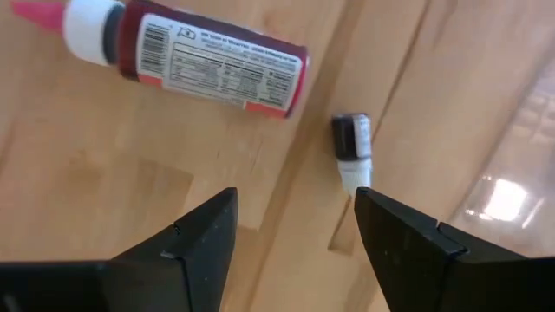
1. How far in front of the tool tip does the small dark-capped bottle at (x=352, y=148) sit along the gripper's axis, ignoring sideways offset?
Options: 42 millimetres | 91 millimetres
42 millimetres
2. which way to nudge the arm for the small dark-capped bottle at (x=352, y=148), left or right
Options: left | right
right
